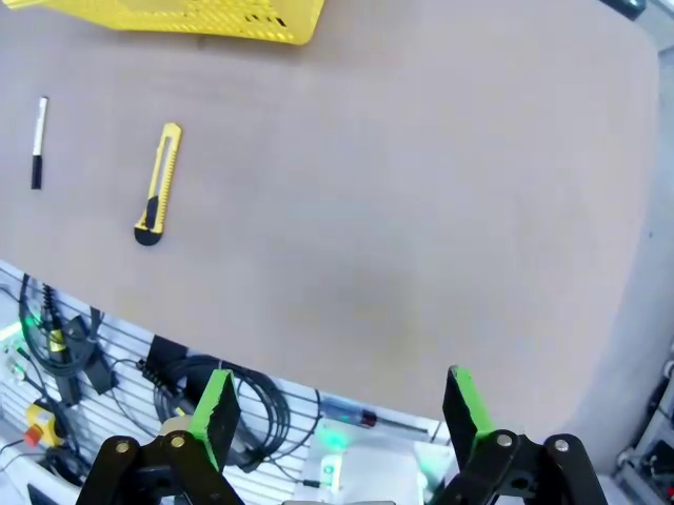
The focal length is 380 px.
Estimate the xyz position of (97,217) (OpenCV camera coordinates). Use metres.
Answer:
(-0.305, -0.057, 0.419)

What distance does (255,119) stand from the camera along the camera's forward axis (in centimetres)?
39.2

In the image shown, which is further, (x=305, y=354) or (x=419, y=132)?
(x=305, y=354)

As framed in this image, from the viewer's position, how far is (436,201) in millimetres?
392

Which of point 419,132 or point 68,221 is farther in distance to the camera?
point 68,221

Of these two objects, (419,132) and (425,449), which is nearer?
(419,132)

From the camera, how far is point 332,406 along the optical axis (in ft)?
1.884

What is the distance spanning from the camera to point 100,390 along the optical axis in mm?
593

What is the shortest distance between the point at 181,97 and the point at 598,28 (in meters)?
0.535

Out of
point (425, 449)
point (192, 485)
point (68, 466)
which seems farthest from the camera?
point (68, 466)

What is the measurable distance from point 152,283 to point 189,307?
0.056 metres

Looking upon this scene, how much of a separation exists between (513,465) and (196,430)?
91 millimetres

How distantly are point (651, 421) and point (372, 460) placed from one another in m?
1.591

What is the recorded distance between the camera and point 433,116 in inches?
14.98

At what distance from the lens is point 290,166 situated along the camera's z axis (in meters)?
0.397

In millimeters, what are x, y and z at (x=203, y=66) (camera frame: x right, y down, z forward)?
(-156, -227, 387)

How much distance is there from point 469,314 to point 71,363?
0.662m

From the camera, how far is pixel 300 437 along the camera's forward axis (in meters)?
0.591

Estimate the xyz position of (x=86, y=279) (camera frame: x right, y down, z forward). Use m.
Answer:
(-0.331, 0.023, 0.431)

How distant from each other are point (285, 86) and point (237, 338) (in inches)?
11.30

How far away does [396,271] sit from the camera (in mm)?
404

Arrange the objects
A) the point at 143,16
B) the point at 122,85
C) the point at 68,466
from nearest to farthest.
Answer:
the point at 143,16 < the point at 122,85 < the point at 68,466

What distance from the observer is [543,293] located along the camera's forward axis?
39.6 cm
